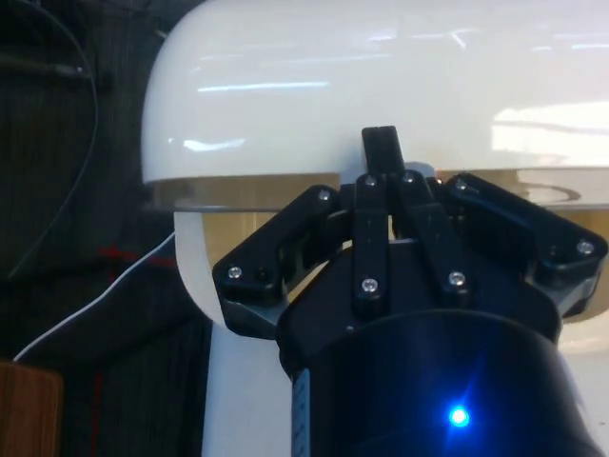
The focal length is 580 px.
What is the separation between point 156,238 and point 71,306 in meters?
0.29

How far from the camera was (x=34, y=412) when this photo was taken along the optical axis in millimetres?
685

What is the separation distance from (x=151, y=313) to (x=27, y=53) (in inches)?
28.19

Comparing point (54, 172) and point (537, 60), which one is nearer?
point (537, 60)

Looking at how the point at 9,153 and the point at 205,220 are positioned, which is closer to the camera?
the point at 205,220

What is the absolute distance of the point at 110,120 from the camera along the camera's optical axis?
1.45 metres

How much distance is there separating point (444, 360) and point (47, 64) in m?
1.54

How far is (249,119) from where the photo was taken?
255 millimetres

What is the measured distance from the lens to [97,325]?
59.49 inches

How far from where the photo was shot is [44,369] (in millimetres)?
684

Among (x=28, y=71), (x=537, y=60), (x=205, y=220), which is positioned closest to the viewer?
(x=537, y=60)

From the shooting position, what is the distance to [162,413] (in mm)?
1504

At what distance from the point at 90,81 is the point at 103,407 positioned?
844 mm

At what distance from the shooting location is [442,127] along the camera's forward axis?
24.5cm

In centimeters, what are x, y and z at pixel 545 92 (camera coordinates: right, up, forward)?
(9.8, 6.0, 24.0)

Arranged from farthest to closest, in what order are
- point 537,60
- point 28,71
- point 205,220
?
point 28,71 → point 205,220 → point 537,60

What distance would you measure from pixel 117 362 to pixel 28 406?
14.0 cm

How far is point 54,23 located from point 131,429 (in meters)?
1.04

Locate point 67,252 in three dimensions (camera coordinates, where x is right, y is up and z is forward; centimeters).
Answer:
(-61.9, -3.6, 151.0)

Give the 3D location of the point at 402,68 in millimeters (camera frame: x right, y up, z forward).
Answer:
(40, 72, 246)

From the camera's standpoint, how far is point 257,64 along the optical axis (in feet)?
0.83

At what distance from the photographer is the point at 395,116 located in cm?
24.7
